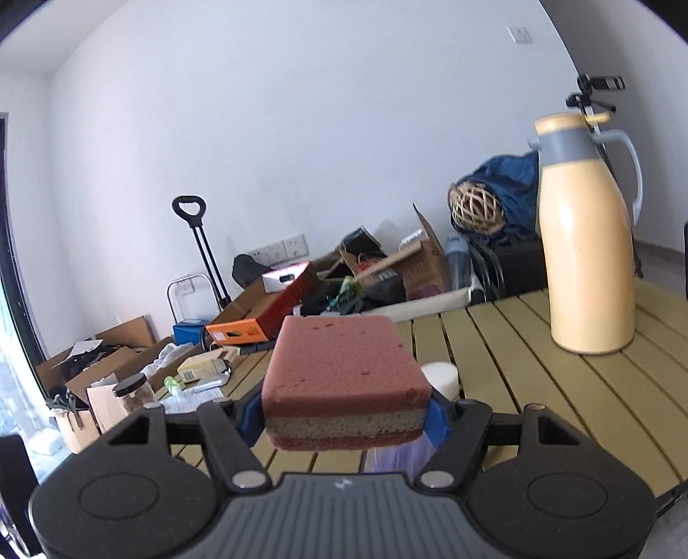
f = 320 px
the spot at pixel (96,394) distance to camera: 35.1in
camera range to the spot at pixel (345,181): 45.8in
farther from camera (the spot at pixel (298,78) vs the spot at pixel (471,293)): the spot at pixel (298,78)
the spot at pixel (144,188) camera distance: 50.7in
